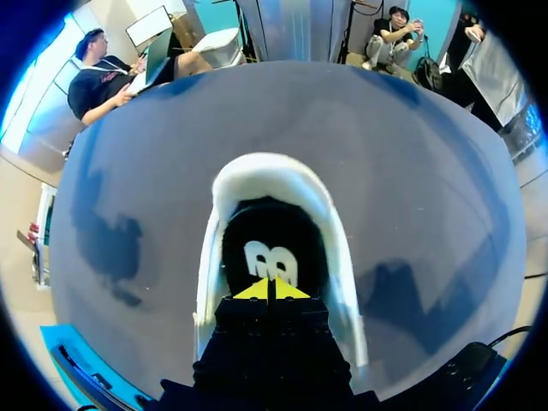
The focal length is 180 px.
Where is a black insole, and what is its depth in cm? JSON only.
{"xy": [269, 222], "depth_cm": 9.0}
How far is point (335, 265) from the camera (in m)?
0.087
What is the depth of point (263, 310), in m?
0.074
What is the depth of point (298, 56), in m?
0.441
